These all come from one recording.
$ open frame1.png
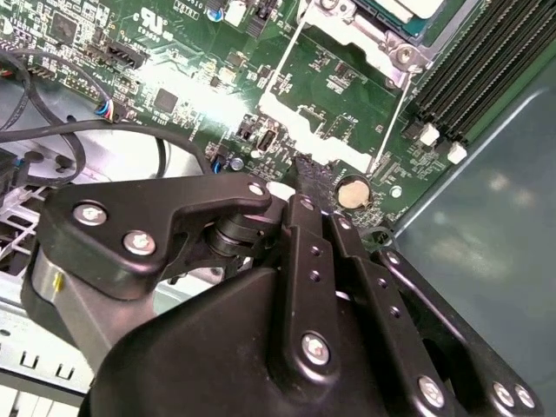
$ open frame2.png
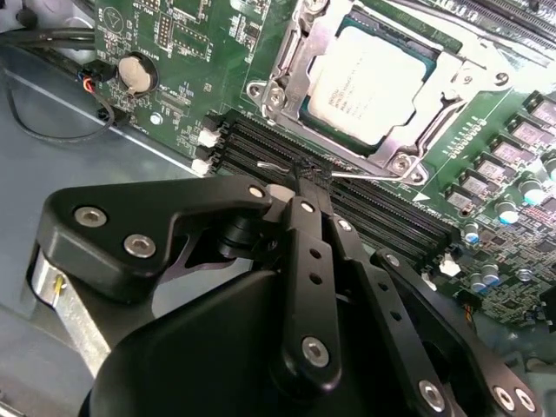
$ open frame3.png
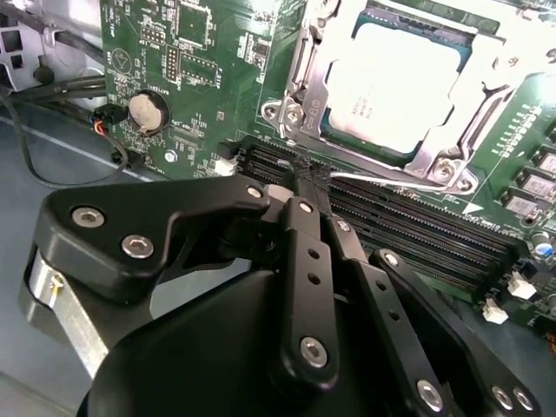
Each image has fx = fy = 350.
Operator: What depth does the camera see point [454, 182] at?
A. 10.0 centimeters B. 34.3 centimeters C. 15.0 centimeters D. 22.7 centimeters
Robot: C.
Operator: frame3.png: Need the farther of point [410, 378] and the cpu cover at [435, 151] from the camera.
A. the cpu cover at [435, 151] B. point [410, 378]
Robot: A.
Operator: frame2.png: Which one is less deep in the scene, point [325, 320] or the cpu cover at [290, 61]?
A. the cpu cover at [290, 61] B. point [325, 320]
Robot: B.
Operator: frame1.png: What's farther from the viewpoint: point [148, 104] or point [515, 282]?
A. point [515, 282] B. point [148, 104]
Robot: B.
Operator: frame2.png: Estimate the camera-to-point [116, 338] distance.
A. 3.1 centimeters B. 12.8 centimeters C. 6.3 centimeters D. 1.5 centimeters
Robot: C.
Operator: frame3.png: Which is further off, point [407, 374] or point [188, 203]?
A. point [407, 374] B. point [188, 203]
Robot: B.
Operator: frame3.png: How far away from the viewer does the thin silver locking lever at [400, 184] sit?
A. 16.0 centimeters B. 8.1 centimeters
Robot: A.
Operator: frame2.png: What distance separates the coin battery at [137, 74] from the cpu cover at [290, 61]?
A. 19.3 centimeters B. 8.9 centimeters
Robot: B.
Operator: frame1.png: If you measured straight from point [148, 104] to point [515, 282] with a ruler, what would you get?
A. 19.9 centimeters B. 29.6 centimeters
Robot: A.
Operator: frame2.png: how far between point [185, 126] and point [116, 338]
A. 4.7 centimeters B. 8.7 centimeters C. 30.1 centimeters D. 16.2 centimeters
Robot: D.
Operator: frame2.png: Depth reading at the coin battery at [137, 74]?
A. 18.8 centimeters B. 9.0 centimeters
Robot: A.
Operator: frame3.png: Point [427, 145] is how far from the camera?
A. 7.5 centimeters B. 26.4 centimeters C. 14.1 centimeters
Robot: C.
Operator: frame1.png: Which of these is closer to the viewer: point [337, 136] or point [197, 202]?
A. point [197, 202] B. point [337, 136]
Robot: A.
